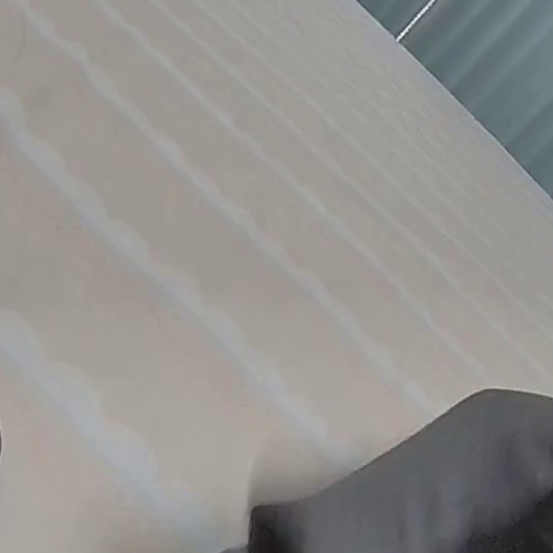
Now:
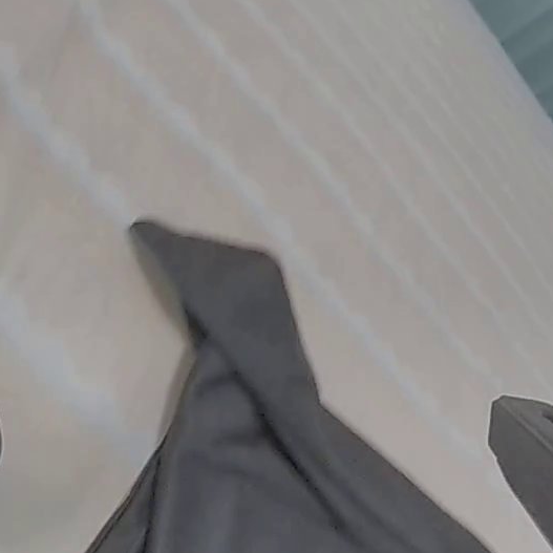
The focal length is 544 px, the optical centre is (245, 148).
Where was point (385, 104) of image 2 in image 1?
[388, 212]
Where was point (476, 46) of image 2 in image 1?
[480, 149]
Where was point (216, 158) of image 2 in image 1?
[171, 284]
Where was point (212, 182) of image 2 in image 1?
[164, 313]
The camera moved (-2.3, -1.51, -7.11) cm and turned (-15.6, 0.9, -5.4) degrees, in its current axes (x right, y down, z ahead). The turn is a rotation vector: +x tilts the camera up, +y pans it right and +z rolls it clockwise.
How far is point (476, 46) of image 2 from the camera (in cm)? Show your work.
Match in image 1: (480, 149)
Lens distortion: too large to triangulate
Depth by eye ≈ 94.1 cm
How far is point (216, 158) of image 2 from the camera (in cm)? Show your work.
Match in image 1: (171, 284)
Lens distortion: small
With the camera's turn undone = (171, 284) rotated by (15.6, -0.9, 5.4) degrees = (159, 126)
Parallax in x = 159 - 216 = -57 px
Pixels from centre = 159 - 245 = -86 px
Depth = (focal length * move right - pixels from centre * move ahead) / parallax = (544 * (-2.3) - (-86) * (-7.11)) / (-57) = (-1251.2 - 611.46) / (-57) = -1862.66 / (-57) = 32.7 cm
